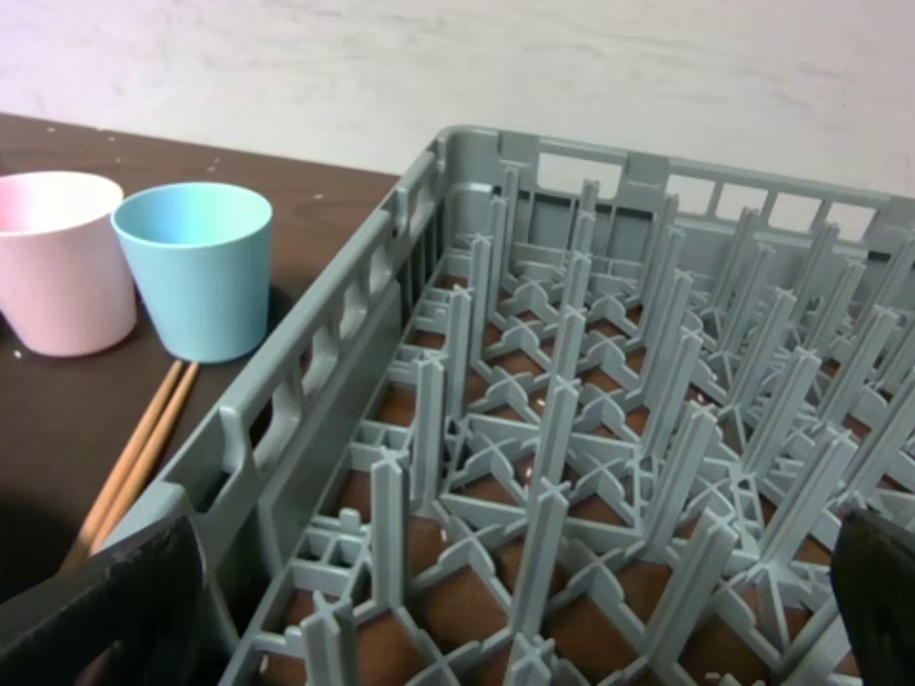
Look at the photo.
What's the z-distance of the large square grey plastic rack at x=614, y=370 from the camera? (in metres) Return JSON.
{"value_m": 0.380}
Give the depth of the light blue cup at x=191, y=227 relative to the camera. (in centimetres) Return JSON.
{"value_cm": 35.4}
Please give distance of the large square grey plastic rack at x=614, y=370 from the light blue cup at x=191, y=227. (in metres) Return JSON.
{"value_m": 0.262}
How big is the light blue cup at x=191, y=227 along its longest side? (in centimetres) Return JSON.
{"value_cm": 10.1}
